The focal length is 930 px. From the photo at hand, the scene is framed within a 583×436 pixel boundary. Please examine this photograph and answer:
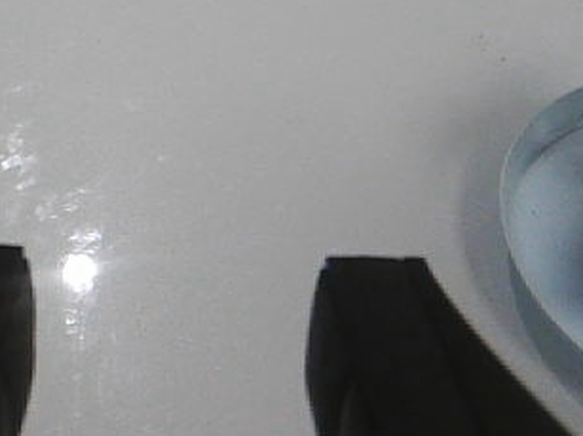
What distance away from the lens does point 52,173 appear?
47.4 cm

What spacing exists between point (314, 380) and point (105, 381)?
1.044ft

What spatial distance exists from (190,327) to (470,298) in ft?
0.423

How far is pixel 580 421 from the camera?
1.390 ft

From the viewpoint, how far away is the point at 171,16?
0.538m

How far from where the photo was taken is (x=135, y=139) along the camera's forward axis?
0.488 metres

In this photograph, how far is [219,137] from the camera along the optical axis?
1.614 ft

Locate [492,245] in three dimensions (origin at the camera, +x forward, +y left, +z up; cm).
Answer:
(46.6, -9.5, -1.2)

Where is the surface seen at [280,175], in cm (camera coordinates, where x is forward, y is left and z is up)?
(48.1, 0.6, 2.2)

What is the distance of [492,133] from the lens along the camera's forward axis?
503mm

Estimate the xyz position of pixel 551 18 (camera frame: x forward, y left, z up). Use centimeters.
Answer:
(54.9, -14.9, 11.6)

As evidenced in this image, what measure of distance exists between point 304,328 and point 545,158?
157 millimetres

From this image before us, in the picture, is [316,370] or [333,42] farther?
[333,42]

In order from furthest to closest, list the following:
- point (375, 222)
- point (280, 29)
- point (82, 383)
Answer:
point (280, 29) > point (375, 222) > point (82, 383)

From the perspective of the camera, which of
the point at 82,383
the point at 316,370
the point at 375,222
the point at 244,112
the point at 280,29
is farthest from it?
the point at 280,29

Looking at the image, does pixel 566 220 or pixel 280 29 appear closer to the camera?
pixel 566 220

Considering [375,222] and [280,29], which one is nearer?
[375,222]

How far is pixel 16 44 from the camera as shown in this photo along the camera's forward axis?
0.520 meters

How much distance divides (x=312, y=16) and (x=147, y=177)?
14.8 cm

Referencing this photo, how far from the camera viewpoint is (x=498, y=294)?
0.452 metres

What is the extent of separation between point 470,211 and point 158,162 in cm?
15.8

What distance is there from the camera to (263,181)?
479mm

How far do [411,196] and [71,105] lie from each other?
18.7 cm
